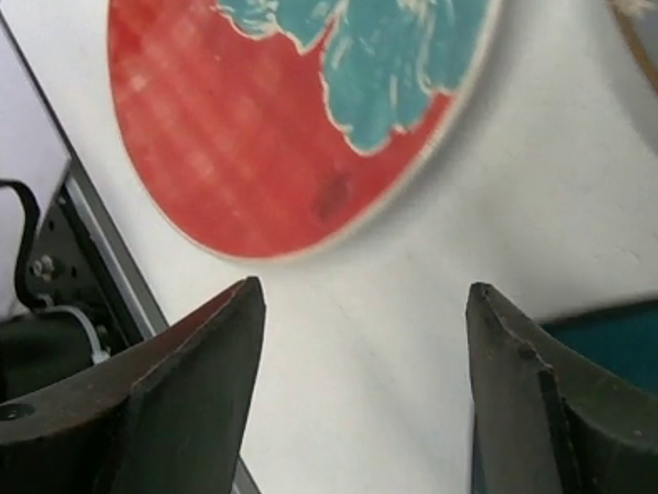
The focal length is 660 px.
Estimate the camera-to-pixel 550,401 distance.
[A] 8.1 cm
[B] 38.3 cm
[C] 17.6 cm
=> A
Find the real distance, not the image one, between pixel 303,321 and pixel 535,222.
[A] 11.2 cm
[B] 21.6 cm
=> A
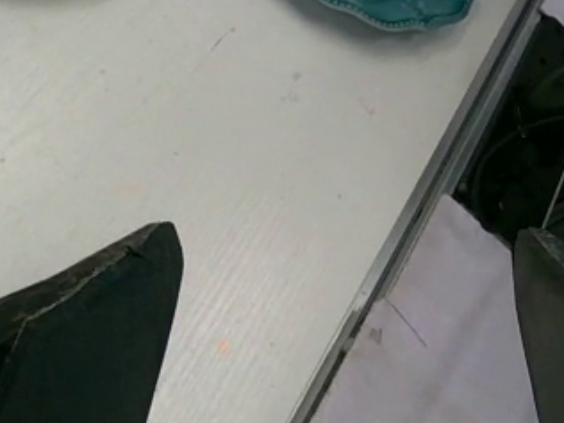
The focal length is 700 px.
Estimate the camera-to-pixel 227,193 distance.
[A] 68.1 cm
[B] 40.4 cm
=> B
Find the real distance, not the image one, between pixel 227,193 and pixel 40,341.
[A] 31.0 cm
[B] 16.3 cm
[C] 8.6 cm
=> A
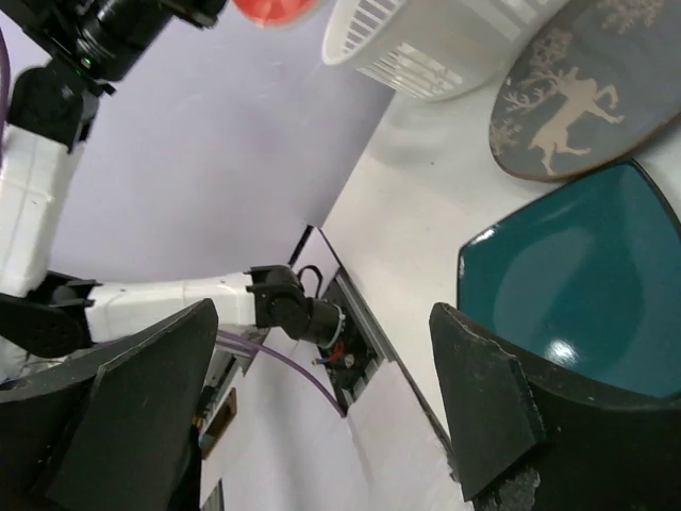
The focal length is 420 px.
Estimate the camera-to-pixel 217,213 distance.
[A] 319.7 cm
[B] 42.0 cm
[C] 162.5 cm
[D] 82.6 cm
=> D
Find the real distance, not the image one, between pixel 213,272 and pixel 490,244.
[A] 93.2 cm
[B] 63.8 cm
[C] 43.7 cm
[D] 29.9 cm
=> B
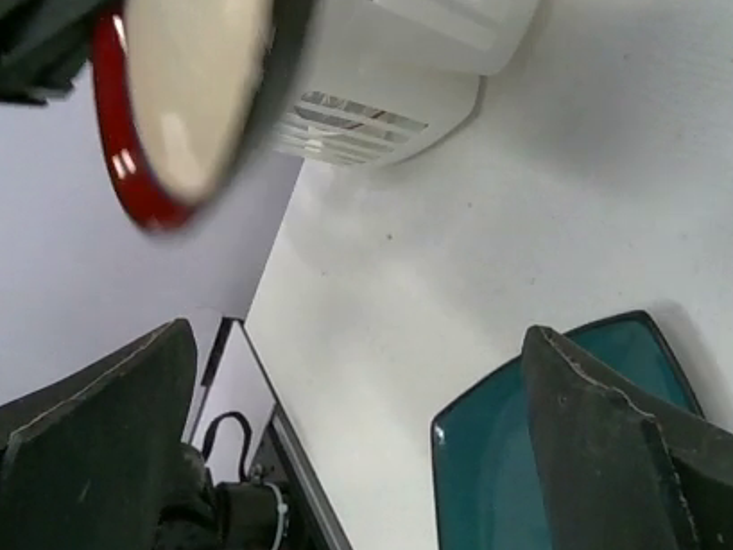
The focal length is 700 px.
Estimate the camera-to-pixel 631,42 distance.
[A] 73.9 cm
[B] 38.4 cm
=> B
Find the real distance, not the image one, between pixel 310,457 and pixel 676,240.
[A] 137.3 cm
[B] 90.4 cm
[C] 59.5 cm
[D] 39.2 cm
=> D
